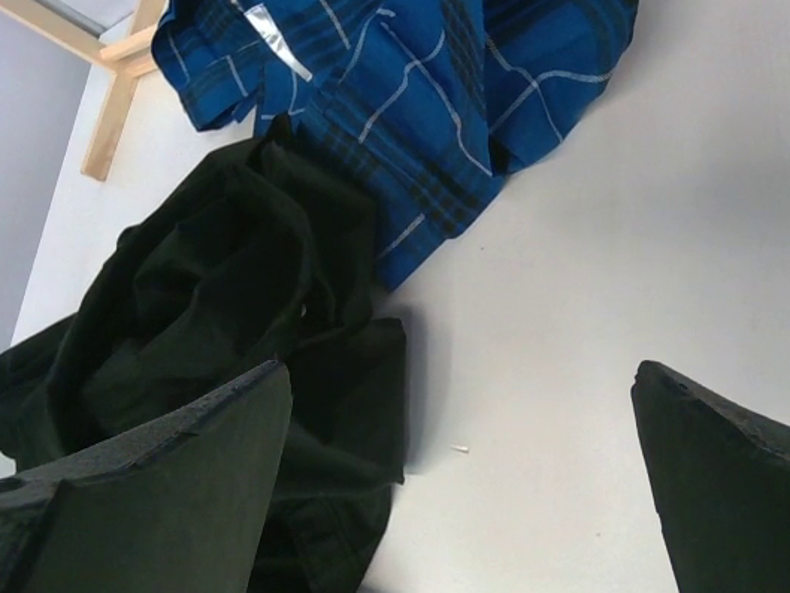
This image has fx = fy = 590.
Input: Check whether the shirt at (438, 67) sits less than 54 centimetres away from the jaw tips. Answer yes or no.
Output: Yes.
